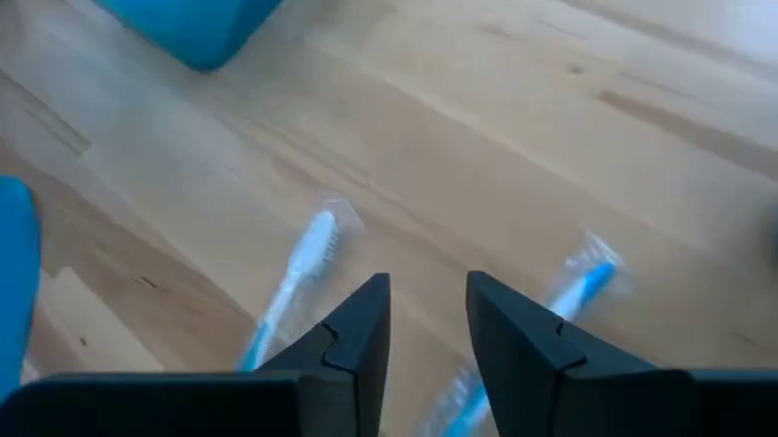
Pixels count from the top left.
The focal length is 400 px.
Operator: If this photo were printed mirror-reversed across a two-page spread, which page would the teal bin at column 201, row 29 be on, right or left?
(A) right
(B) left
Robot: A
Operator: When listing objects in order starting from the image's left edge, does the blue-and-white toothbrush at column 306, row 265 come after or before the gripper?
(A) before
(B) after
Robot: A
